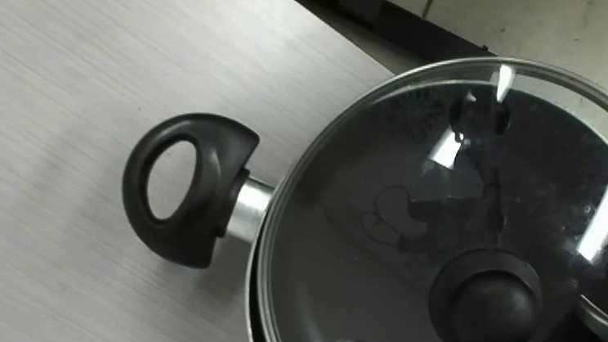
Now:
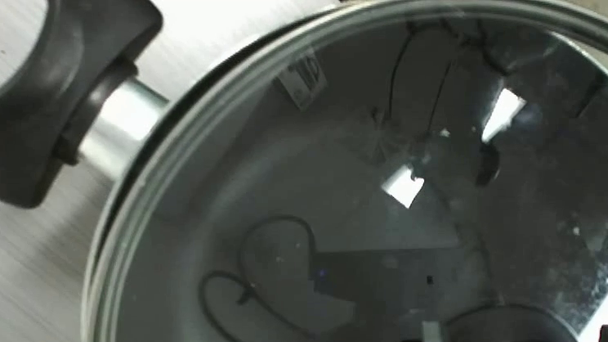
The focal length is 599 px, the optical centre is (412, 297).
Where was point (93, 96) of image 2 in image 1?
[231, 195]
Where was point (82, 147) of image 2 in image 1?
[228, 226]
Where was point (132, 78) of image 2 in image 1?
[249, 178]
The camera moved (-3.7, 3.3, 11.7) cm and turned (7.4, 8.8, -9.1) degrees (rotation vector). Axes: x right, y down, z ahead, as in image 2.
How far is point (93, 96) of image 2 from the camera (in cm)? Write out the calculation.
Same point in image 1: (231, 195)
Lens distortion: small
Without the rotation = (231, 195) rotated by (-7.4, -8.8, 9.1) degrees = (143, 234)
Parallax in y = 234 - 96 = 138 px
Pixels from centre = 234 - 297 = -63 px
Depth = (focal length · move down - pixels from centre · move ahead) / parallax = (599 · 3.3 - (-63) · 11.7) / 138 = (1976.7 - (-737.1)) / 138 = 2713.8 / 138 = 19.7 cm
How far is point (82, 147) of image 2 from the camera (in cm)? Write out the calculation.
Same point in image 1: (228, 226)
Lens distortion: small
Without the rotation = (228, 226) rotated by (-7.4, -8.8, 9.1) degrees = (133, 264)
Parallax in y = 264 - 147 = 117 px
Pixels from centre = 264 - 297 = -33 px
Depth = (focal length · move down - pixels from centre · move ahead) / parallax = (599 · 3.3 - (-33) · 11.7) / 117 = (1976.7 - (-386.1)) / 117 = 2362.8 / 117 = 20.2 cm
